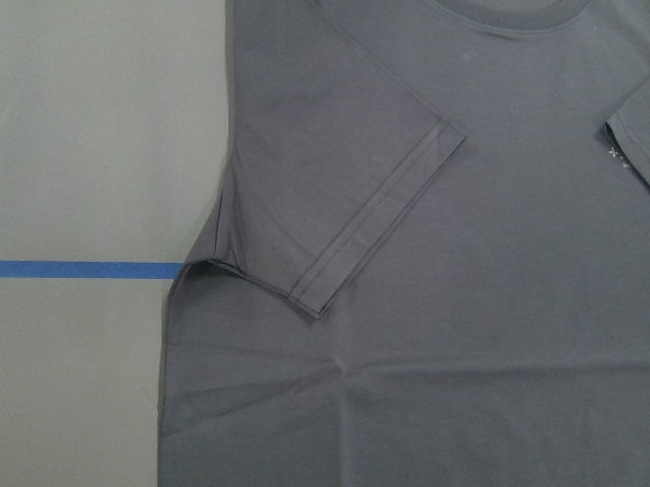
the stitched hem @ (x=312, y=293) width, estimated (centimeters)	2.5
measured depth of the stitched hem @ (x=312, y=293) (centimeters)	30.2
